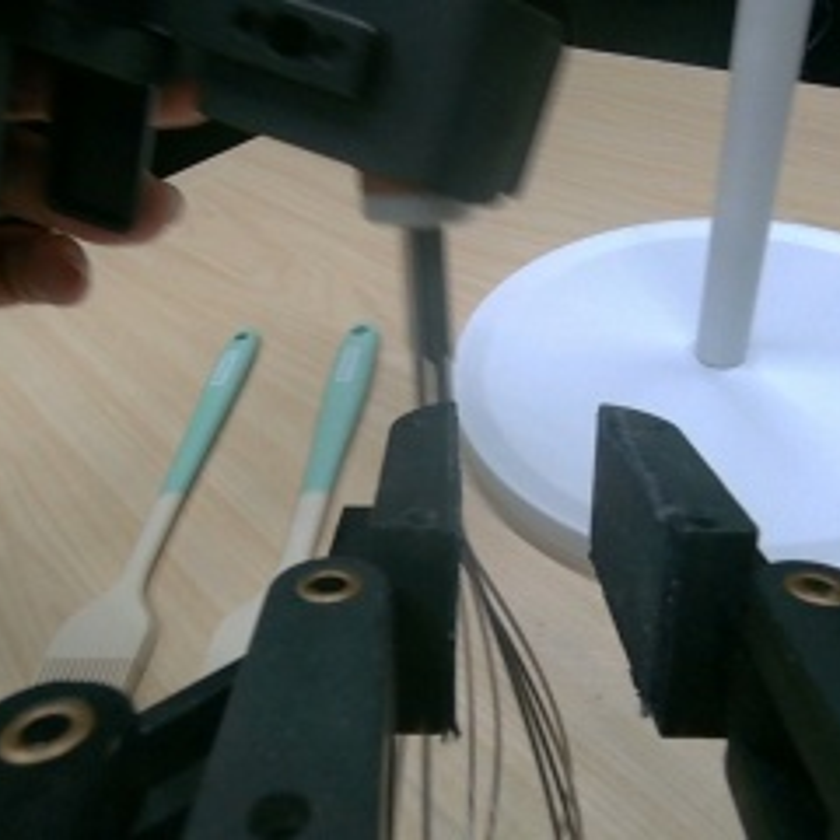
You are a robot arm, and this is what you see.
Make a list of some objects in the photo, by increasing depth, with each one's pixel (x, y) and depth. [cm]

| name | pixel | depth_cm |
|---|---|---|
| teal handled brush | [110, 638] | 23.6 |
| teal handled brush | [348, 386] | 31.0 |

